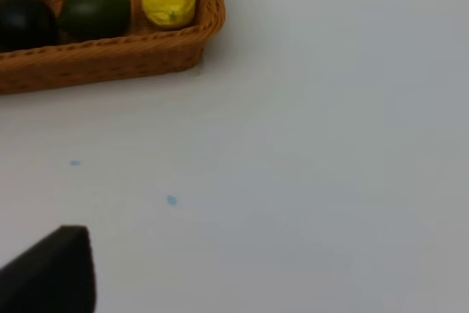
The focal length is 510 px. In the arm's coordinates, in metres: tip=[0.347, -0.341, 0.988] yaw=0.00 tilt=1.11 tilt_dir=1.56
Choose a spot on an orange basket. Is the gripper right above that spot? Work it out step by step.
Orange basket: pixel (102, 57)
Going straight down, the gripper lands: below the picture
Gap right in the picture: about -0.159 m
Gap up in the picture: about 0.307 m
Picture right, in the arm's axes = (cos(yaw), sin(yaw)) = (cos(0.00), sin(0.00)) = (1.000, 0.000)
Picture up, in the arm's axes = (-sin(yaw), cos(yaw)) = (0.000, 1.000)
Move = gap right * picture right + gap up * picture up = -0.159 * (1.000, 0.000) + 0.307 * (0.000, 1.000) = (-0.159, 0.307) m
Target = tip + move = (0.347, -0.341) + (-0.159, 0.307) = (0.188, -0.034) m
Length of the move = sqrt((-0.159)^2 + 0.307^2) = 0.346 m
Lined up (within 0.02 m)? 0.346 >= 0.02, so no
